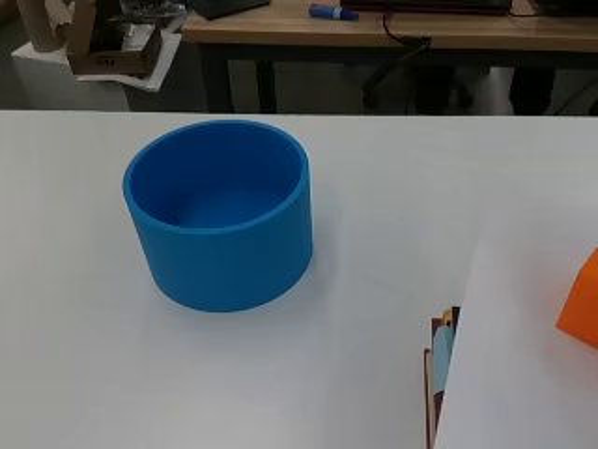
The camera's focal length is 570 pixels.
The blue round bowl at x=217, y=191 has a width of 15.1 cm.
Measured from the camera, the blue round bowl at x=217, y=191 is 60.5 cm away.
